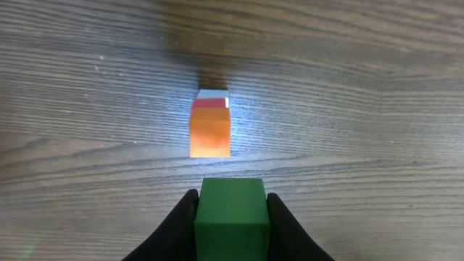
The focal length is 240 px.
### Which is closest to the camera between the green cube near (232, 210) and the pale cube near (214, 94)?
the green cube

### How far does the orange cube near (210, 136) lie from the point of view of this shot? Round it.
15 centimeters

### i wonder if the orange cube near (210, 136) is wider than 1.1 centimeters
yes

